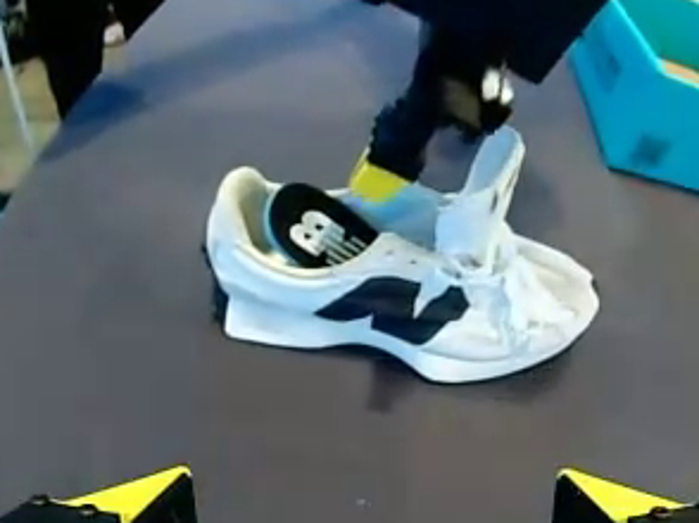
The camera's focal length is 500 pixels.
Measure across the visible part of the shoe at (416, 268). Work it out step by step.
True size ≈ 25.0 cm
Edges: (221, 290), (559, 253)
Size in pixels = √((559 − 221)² + (290 − 253)²) = 340 px
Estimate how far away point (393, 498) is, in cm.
31.6
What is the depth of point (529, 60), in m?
0.184
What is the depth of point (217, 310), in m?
0.379
